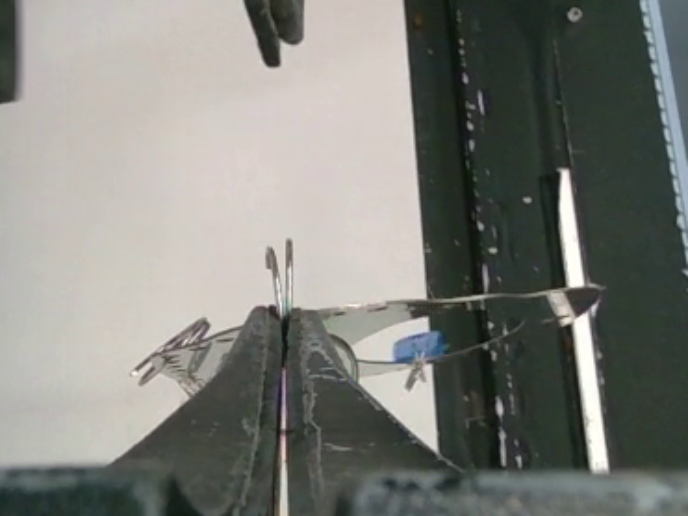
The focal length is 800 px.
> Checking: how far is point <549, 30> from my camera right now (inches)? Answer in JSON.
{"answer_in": 20.7}
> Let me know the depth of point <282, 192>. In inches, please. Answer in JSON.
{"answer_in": 20.8}
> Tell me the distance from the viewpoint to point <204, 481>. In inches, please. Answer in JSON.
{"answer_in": 2.9}
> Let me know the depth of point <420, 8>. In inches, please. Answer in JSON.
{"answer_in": 22.1}
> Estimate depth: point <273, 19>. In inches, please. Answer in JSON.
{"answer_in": 3.3}
